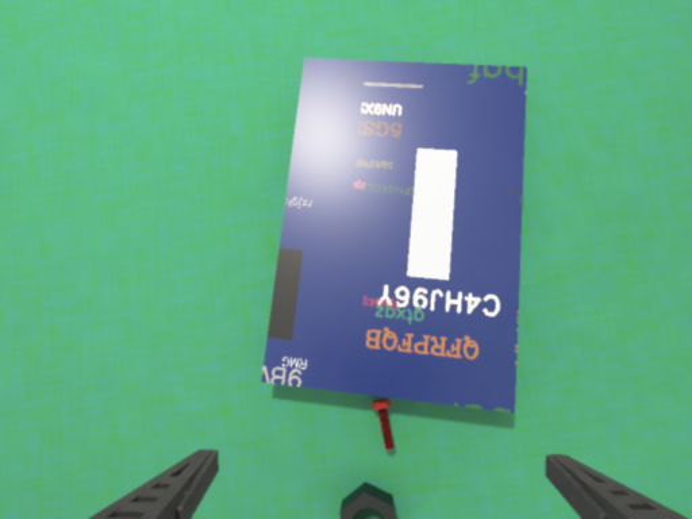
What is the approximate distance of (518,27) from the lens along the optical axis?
0.764 ft

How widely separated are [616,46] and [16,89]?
372 mm

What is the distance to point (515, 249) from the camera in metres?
0.20

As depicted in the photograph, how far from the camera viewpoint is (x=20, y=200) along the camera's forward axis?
241 mm

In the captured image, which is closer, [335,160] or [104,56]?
[335,160]

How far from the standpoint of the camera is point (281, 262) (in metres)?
0.20

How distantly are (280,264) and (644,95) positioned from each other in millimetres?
224

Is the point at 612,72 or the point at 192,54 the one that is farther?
the point at 192,54

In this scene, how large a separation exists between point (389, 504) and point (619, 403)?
0.12m

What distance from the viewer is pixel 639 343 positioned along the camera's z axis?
0.653ft

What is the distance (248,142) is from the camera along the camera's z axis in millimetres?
235

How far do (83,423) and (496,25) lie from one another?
1.084ft

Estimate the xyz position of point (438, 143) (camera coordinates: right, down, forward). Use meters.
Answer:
(0.049, -0.062, 0.208)

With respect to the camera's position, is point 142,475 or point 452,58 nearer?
point 142,475

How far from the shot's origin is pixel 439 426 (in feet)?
0.66

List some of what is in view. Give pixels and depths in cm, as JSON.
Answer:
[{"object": "bolt", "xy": [384, 421], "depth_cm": 19.7}, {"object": "book", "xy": [403, 234], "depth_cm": 20.2}]

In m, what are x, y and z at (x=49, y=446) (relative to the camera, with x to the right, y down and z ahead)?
(-0.163, 0.103, 0.215)

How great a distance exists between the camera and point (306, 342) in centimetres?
19.7
